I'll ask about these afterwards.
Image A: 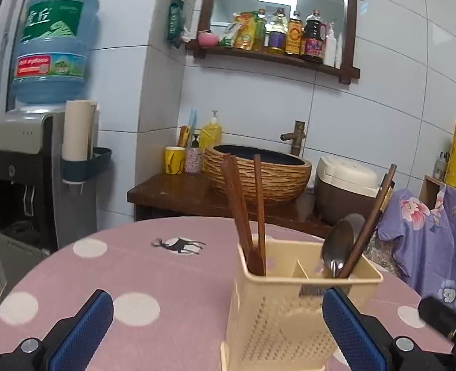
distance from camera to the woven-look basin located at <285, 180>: 783 millimeters
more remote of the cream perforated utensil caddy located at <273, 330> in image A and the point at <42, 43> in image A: the point at <42, 43> in image A
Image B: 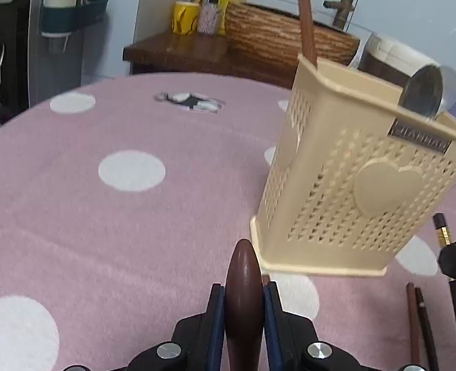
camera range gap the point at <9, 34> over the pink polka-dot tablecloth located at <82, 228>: 247 millimeters
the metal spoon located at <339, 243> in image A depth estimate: 260 millimeters
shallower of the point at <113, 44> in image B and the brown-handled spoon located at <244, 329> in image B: the brown-handled spoon located at <244, 329> in image B
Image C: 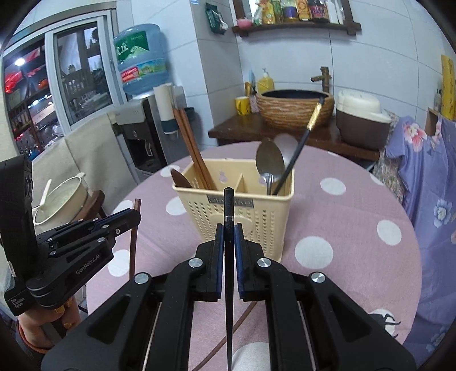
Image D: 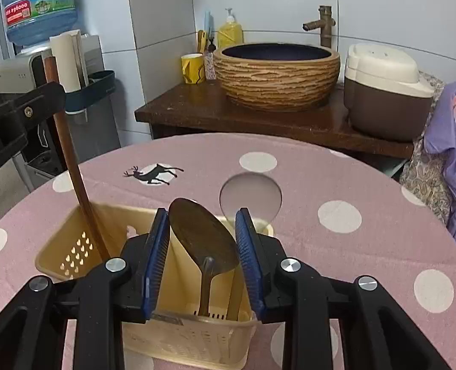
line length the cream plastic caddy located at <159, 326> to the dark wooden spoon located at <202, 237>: 67 millimeters
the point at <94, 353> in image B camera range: 158 millimeters
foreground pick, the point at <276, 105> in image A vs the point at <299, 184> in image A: the point at <299, 184> in image A
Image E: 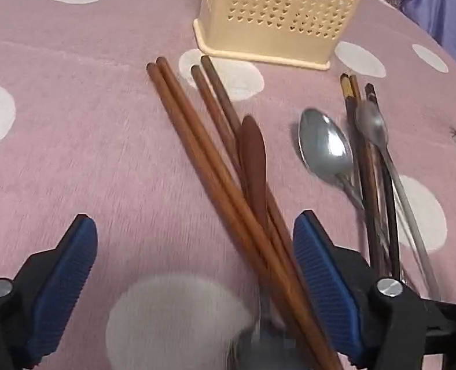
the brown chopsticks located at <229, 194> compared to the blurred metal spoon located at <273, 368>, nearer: the blurred metal spoon
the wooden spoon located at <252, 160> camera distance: 207 millimeters
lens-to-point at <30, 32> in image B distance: 518 millimeters
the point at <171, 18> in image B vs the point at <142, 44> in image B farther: the point at <171, 18> in image B
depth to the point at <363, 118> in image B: 158 millimeters
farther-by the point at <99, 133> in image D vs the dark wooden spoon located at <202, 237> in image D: 706 millimeters
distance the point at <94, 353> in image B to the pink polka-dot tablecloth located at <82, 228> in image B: 109 millimeters
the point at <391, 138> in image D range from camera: 516 millimeters
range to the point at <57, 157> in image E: 185 millimeters
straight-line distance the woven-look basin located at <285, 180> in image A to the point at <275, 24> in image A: 702 millimeters
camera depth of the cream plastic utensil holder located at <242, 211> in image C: 195 millimeters
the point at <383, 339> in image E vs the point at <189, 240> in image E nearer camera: the point at <383, 339> in image E
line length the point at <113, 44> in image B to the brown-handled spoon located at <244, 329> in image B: 856 millimeters
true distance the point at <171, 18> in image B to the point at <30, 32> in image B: 506 millimeters
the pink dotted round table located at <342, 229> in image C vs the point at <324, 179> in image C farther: the point at <324, 179> in image C
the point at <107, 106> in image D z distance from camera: 830 millimeters
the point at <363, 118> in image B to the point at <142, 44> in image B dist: 729 millimeters
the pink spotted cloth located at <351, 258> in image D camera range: 306 millimeters
